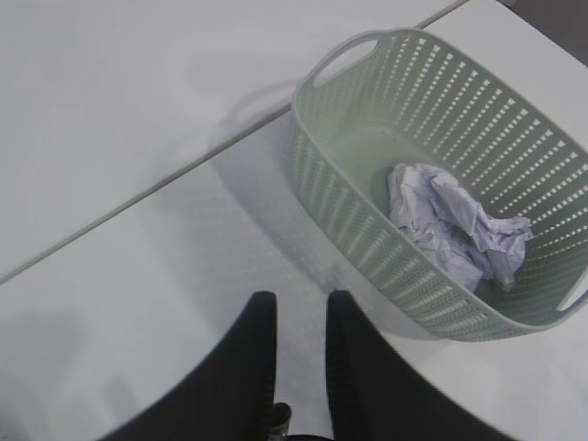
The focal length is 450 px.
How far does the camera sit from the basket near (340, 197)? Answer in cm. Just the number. 27.6
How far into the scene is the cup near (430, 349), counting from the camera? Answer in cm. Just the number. not in the image
